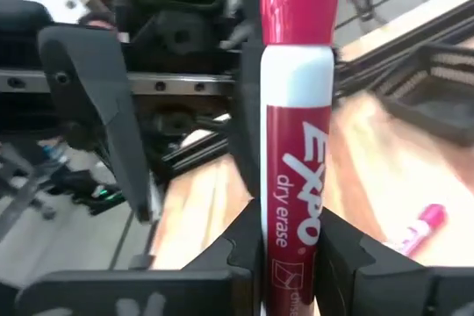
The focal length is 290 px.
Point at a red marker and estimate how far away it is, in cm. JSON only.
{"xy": [298, 20], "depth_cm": 5.7}
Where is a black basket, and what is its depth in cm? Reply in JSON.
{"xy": [452, 90], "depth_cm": 39.3}
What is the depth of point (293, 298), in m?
0.080
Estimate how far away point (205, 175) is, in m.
0.594
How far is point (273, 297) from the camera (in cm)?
8.1
